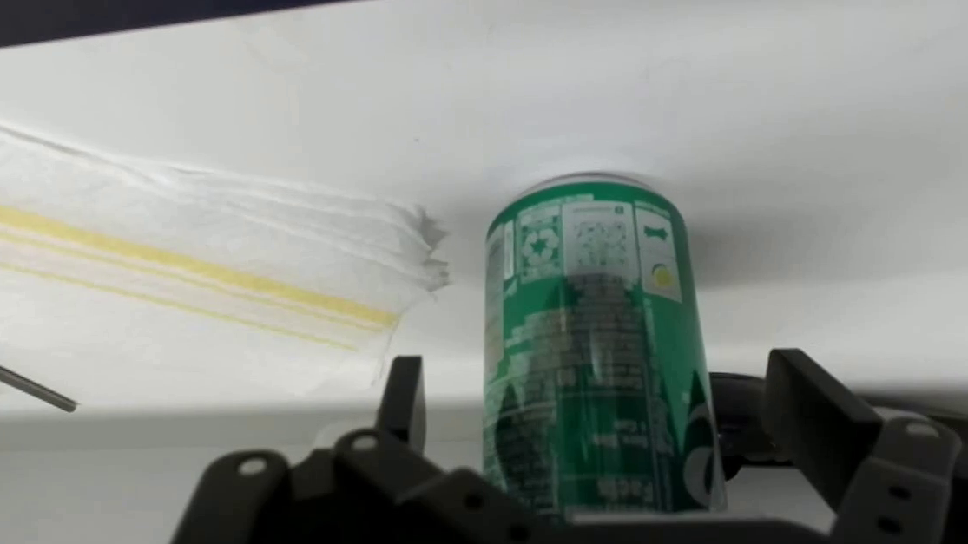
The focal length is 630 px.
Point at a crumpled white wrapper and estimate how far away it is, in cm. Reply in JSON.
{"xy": [147, 269], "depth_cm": 21.4}
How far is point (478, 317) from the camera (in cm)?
24.6
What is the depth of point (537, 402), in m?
0.146
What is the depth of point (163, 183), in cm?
17.3
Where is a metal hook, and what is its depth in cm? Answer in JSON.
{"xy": [0, 373], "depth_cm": 30.8}
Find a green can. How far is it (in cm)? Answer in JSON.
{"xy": [594, 330], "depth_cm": 14.7}
